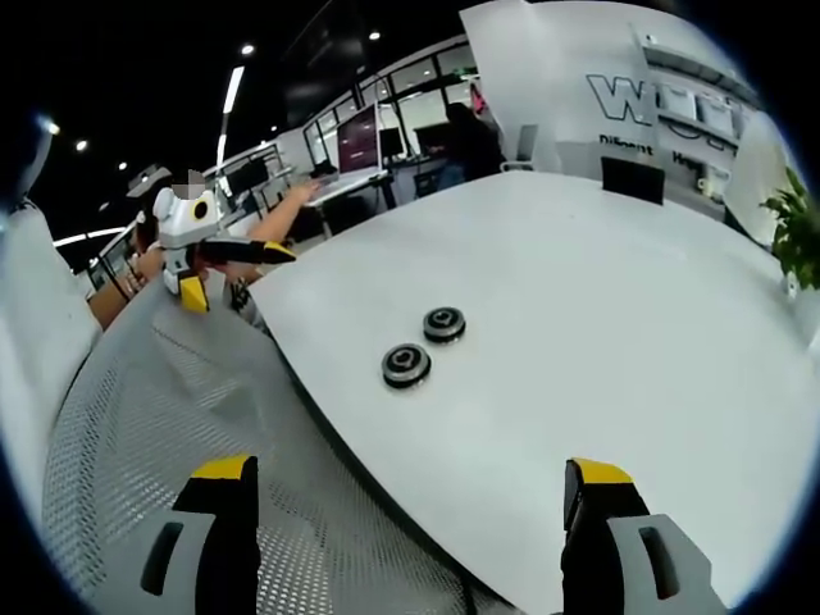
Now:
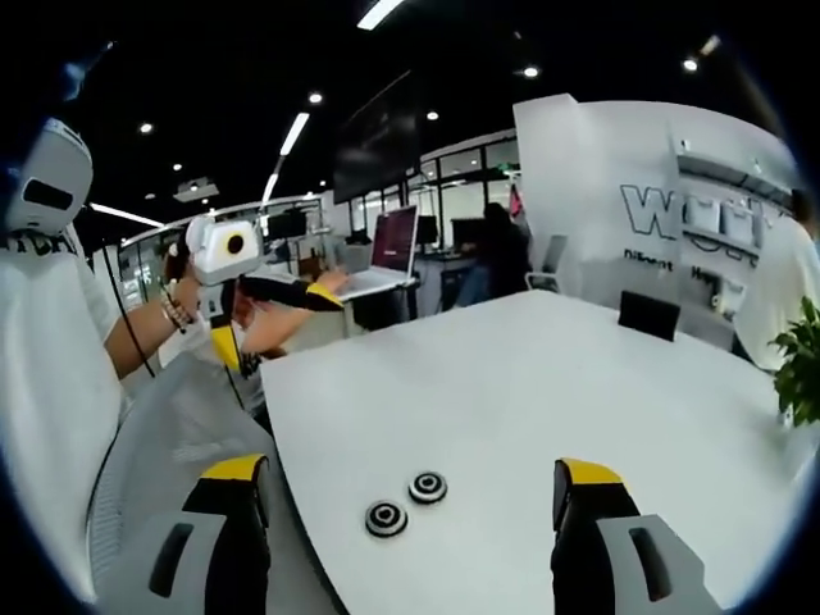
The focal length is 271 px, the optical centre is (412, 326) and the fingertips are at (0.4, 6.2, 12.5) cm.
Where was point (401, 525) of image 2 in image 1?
[423, 366]
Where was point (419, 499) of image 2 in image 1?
[437, 336]
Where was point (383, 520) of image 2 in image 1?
[402, 365]
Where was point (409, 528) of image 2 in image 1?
[432, 370]
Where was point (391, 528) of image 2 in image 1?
[412, 371]
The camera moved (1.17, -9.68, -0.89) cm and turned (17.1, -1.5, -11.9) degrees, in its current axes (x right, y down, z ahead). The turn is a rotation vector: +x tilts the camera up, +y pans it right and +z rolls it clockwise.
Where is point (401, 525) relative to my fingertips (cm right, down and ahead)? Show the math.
Same point in image 1: (423, 366)
Lens distortion: too large to triangulate
Estimated depth ≈ 21.8 cm
Right of the camera ≈ -1.1 cm
Down from the camera ≈ 19.8 cm
From the fingertips = (right, down, depth) - fingertips = (-1.1, 19.8, 21.8) - (0.4, 6.2, 12.5) = (-1.5, 13.6, 9.3) cm
Would closing now pinch that exact spot? no
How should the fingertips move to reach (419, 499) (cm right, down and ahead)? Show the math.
Same point in image 1: (437, 336)
Lens distortion: too large to triangulate
Estimated depth ≈ 25.3 cm
Right of the camera ≈ 0.8 cm
Down from the camera ≈ 18.8 cm
From the fingertips = (right, down, depth) - fingertips = (0.8, 18.8, 25.3) - (0.4, 6.2, 12.5) = (0.4, 12.6, 12.8) cm
Would closing now pinch that exact spot? no
